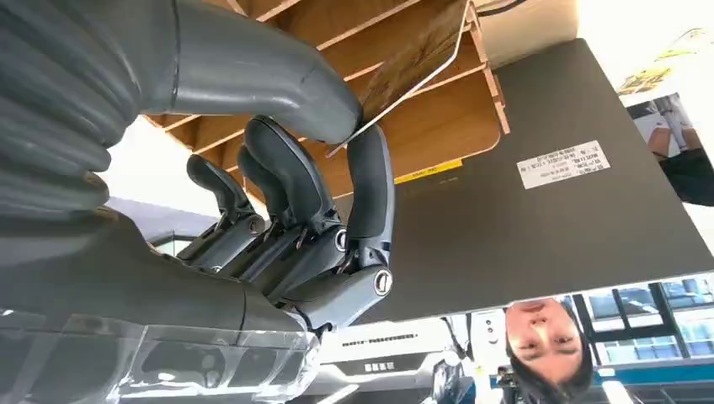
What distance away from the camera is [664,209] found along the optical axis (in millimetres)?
260

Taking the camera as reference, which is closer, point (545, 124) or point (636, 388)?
point (545, 124)

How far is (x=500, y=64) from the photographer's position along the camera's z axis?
38.8 centimetres

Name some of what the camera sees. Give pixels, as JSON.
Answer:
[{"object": "card", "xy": [418, 61]}]

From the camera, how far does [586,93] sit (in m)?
0.331

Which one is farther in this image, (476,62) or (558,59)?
(558,59)

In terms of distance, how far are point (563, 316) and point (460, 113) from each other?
2.363ft

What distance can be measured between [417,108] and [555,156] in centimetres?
13.3

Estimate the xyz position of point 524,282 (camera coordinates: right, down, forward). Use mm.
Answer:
(129, 60, 280)

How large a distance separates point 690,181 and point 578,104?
5.555ft

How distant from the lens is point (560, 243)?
28.1 cm

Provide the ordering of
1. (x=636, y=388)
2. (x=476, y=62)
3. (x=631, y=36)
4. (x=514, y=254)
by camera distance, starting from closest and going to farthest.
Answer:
(x=476, y=62) < (x=514, y=254) < (x=631, y=36) < (x=636, y=388)

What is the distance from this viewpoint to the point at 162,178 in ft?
1.751

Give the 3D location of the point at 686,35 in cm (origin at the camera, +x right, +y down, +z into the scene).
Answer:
(36.3, -18.7, 39.9)

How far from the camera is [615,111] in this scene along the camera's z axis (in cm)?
31.1

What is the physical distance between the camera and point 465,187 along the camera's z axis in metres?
0.342

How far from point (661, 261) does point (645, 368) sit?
5.090 m

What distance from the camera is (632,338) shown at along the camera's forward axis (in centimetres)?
406.1
